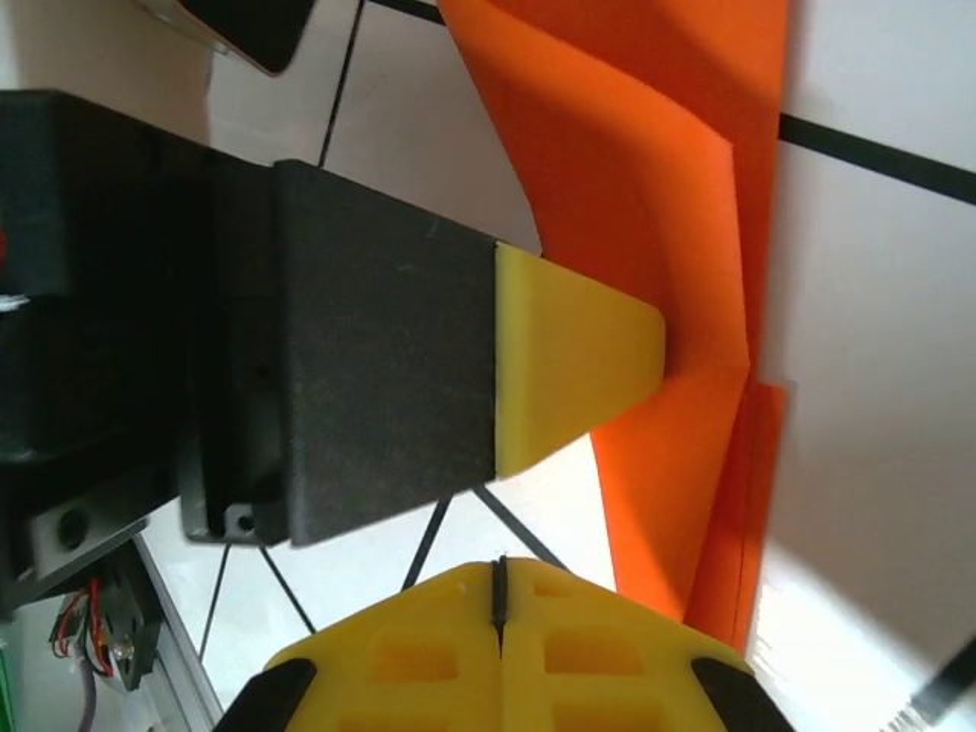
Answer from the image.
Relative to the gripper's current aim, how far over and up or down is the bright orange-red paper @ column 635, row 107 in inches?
1.0 to the right; 2.6 up
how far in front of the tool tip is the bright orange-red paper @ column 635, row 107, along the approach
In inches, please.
2.4
